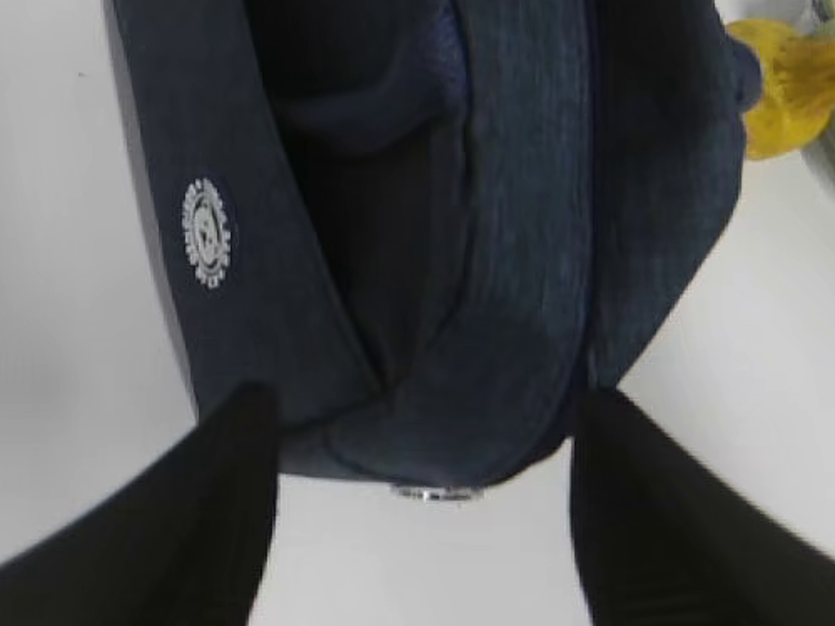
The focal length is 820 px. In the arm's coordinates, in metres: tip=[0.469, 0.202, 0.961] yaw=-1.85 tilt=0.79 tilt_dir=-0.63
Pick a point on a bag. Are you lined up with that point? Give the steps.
Bag: at (430, 132)
Where the gripper would land if lowered straight down: (233, 488)
Error right in the picture ≈ 0.014 m
Error up in the picture ≈ 0.071 m
Picture right, in the arm's axes = (cos(yaw), sin(yaw)) = (cos(-1.85), sin(-1.85)) = (-0.276, -0.961)
Picture up, in the arm's axes = (-sin(yaw), cos(yaw)) = (0.961, -0.276)
Move = error right × picture right + error up × picture up = 0.014 × (-0.276, -0.961) + 0.071 × (0.961, -0.276) = (0.064, -0.033) m
New position = tip + move = (0.469, 0.202) + (0.064, -0.033) = (0.533, 0.169) m
Length of the move = √(0.064² + (-0.033)²) = 0.072 m
Lined up (within 0.02 m)? 0.072 ≥ 0.02, so no
